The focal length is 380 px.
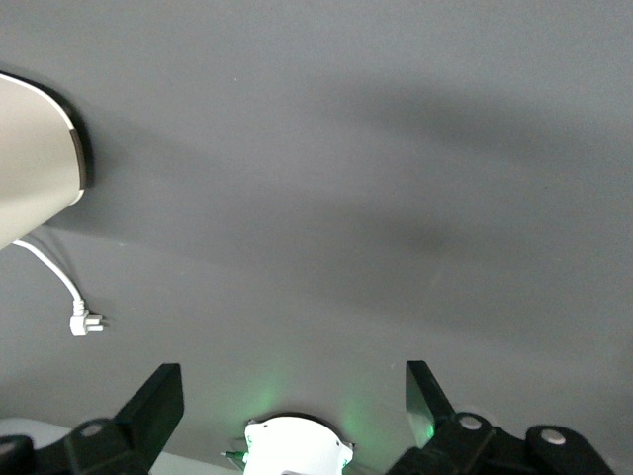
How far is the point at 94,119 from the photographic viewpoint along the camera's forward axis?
1.267 ft

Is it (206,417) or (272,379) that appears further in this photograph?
(206,417)

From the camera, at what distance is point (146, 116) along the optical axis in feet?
1.236

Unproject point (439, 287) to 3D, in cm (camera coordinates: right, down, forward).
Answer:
(13.8, 5.3, 44.2)

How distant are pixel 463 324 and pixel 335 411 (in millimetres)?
264

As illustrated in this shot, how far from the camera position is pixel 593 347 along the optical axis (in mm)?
460

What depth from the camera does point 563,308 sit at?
0.433 m

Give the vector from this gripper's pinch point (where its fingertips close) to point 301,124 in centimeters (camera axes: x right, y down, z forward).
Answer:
(-0.7, -17.2, 19.5)

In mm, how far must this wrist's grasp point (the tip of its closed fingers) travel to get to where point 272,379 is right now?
450

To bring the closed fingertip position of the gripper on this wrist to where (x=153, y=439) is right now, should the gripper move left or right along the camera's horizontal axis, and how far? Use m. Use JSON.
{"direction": "left", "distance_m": 0.044}

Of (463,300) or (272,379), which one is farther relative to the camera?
(272,379)

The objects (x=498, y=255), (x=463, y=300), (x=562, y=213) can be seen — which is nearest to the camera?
(x=562, y=213)

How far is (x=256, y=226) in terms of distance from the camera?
1.414ft

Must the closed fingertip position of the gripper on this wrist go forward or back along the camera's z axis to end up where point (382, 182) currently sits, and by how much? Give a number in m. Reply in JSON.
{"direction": "forward", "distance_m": 0.216}

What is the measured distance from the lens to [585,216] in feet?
1.210

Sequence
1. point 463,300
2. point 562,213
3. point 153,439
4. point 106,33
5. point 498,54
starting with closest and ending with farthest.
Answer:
point 153,439 < point 498,54 < point 106,33 < point 562,213 < point 463,300

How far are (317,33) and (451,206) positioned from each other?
0.667 ft

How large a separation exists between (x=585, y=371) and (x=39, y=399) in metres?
0.915

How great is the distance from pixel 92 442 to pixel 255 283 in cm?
37.9

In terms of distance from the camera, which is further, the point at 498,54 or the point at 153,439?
the point at 498,54

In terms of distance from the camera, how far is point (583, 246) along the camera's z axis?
387mm

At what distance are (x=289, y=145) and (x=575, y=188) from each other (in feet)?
0.894

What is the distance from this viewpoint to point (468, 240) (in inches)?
15.86

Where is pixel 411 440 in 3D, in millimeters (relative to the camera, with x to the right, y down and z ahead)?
(151, 326, 623)

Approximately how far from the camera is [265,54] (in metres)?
0.330

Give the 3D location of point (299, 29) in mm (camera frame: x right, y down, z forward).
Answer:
(-17, -176, 315)

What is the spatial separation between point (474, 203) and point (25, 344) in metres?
0.719
